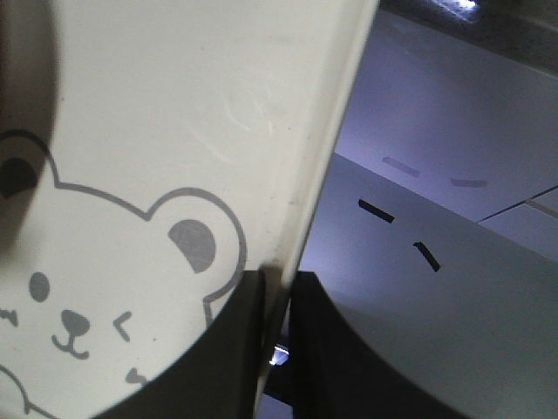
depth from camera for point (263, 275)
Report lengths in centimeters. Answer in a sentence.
Point (263, 275) has a depth from the camera of 11.3 cm.
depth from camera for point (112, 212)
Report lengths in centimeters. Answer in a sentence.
Point (112, 212) has a depth from the camera of 15.0 cm.
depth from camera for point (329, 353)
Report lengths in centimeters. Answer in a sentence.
Point (329, 353) has a depth from the camera of 7.7 cm.
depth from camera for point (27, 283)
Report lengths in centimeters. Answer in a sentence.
Point (27, 283) has a depth from the camera of 16.3 cm.
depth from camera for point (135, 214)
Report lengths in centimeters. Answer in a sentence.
Point (135, 214) has a depth from the camera of 14.7 cm.
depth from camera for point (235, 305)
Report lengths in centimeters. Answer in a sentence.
Point (235, 305) has a depth from the camera of 9.5 cm.
